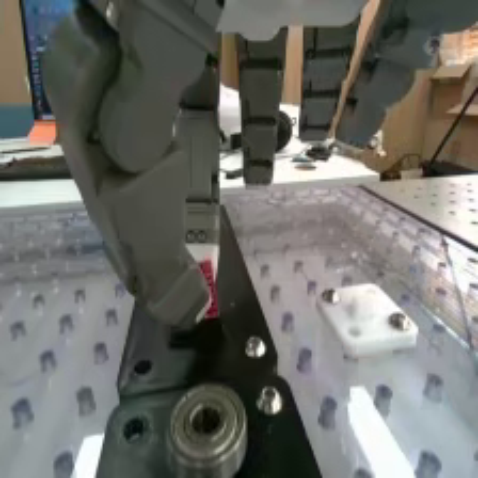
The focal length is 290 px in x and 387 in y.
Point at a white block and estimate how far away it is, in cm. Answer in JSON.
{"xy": [368, 321], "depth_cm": 14.8}
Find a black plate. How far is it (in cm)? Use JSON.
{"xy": [250, 310], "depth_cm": 15.6}
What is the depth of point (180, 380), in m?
0.118
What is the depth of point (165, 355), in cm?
13.0
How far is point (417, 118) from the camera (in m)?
2.841
